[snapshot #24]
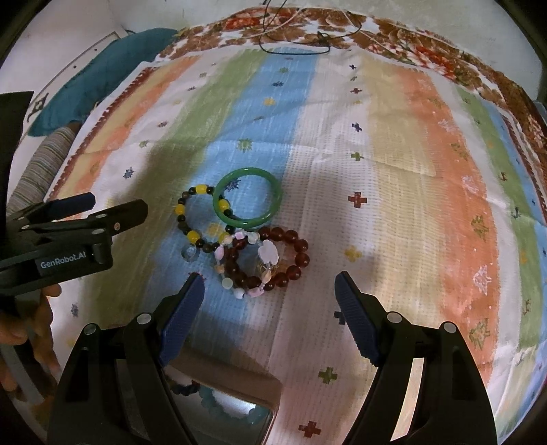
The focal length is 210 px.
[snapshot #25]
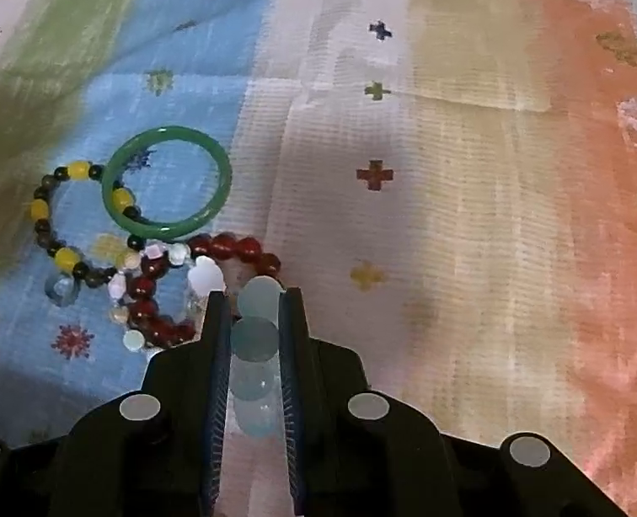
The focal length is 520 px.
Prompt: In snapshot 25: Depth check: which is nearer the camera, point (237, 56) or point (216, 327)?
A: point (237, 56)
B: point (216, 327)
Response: B: point (216, 327)

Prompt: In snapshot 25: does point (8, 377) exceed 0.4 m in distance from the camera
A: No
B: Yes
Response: A: No

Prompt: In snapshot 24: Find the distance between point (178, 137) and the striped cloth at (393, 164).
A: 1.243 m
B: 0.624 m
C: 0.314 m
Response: C: 0.314 m

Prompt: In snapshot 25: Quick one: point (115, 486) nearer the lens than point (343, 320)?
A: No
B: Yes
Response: B: Yes

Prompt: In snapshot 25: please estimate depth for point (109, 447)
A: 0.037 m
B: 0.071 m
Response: B: 0.071 m

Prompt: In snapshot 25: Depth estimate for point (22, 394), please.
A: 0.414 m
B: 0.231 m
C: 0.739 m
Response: B: 0.231 m

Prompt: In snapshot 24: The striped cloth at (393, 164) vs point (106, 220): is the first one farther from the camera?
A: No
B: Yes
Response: B: Yes

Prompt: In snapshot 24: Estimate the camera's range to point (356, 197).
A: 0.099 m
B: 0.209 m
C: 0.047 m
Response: B: 0.209 m

